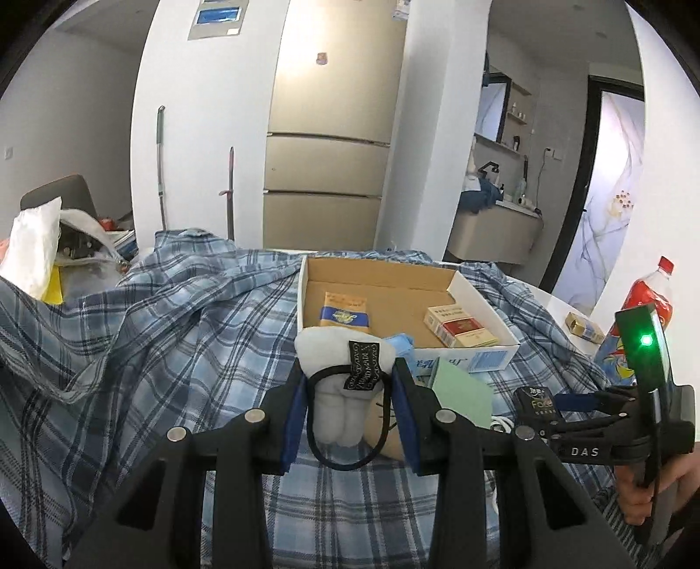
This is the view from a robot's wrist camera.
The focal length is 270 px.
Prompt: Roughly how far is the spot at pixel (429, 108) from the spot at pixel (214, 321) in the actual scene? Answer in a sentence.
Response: The distance is about 56.4 inches.

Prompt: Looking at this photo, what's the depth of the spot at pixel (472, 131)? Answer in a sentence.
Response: The camera is 44.2 inches from the spot at pixel (472, 131).

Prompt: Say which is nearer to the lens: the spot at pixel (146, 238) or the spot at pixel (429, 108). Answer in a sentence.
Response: The spot at pixel (429, 108) is in front.

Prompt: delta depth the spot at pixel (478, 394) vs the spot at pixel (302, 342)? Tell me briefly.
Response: 4.2 inches farther.

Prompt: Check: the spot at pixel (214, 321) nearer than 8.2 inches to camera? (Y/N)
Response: N.

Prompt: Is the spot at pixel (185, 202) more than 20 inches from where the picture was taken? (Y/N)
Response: Y.

